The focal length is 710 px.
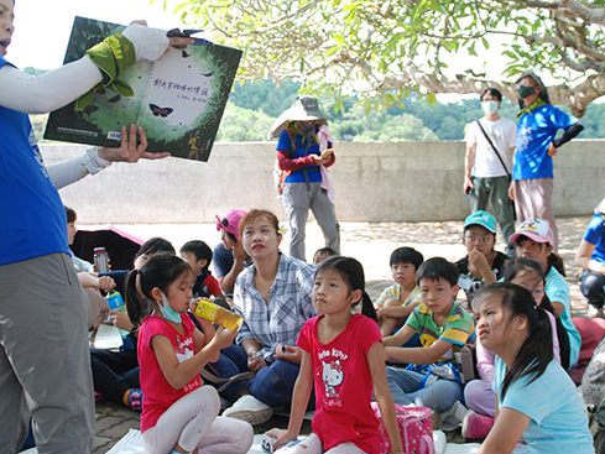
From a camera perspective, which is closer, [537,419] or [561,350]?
[537,419]

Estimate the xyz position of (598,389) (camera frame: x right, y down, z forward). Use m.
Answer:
(1.47, 0.81, 3.54)

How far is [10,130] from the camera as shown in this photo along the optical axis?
2067mm

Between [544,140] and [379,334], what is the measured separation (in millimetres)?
4619

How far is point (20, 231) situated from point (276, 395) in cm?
207

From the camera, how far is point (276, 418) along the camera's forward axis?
12.8 ft

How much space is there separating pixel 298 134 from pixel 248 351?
318 cm

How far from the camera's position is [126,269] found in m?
6.19

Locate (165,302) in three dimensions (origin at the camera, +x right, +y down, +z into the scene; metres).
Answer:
(-0.62, 0.34, 3.20)

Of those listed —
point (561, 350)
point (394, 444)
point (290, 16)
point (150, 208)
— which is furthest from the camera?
point (150, 208)

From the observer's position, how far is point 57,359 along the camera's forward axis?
203cm

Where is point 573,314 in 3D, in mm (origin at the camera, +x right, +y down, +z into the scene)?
(2147, 695, 5606)

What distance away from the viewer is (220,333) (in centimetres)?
302

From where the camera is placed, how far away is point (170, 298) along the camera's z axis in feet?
10.4

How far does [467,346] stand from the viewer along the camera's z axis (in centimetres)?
387

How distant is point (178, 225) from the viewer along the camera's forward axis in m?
11.2

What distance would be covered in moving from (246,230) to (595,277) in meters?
2.79

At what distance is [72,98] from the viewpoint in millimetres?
1977

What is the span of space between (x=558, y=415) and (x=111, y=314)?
331 cm

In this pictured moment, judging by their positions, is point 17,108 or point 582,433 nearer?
point 17,108

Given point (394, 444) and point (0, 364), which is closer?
point (0, 364)

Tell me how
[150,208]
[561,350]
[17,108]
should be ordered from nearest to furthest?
[17,108]
[561,350]
[150,208]

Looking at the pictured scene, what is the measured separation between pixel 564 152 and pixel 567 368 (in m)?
8.90
